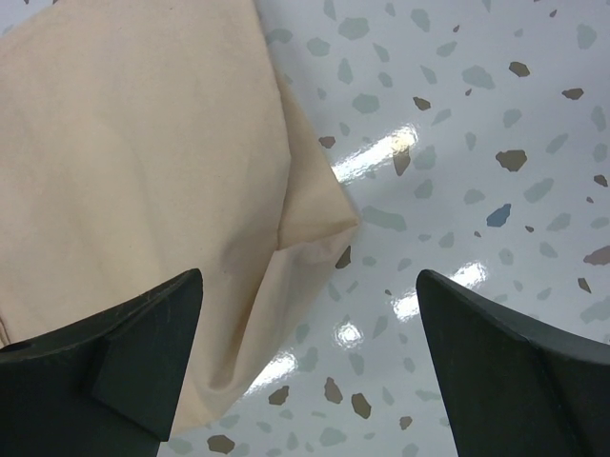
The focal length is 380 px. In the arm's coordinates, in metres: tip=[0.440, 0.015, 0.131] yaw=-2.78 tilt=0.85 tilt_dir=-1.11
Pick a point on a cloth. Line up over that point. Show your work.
Cloth: at (315, 219)
Going straight down, the gripper lands at: (327, 256)
Gap right in the image ≈ -0.010 m
Gap up in the image ≈ 0.025 m
Image right, in the arm's axes = (cos(yaw), sin(yaw)) = (cos(-2.78), sin(-2.78)) = (-0.935, -0.354)
Image up, in the arm's axes = (-sin(yaw), cos(yaw)) = (0.354, -0.935)
Move = gap right × image right + gap up × image up = -0.010 × (-0.935, -0.354) + 0.025 × (0.354, -0.935) = (0.018, -0.020) m
Target = tip + move = (0.440, 0.015) + (0.018, -0.020) = (0.458, -0.005) m
Distance to move = √(0.018² + (-0.020)²) = 0.027 m
Already lined up (within 0.02 m)? 0.027 ≥ 0.02, so no
